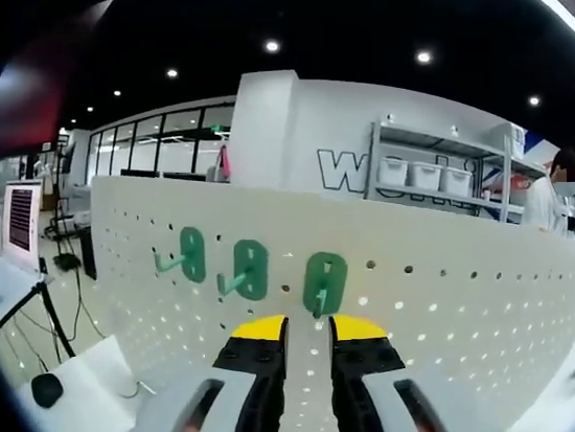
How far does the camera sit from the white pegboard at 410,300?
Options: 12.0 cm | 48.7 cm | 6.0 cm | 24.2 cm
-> 12.0 cm
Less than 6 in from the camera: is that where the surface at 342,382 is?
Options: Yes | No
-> Yes
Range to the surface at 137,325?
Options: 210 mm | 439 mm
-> 210 mm
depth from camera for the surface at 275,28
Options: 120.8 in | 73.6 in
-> 73.6 in
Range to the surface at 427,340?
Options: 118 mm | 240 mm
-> 118 mm
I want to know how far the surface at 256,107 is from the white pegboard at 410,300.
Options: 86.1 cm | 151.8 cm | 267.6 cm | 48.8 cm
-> 267.6 cm
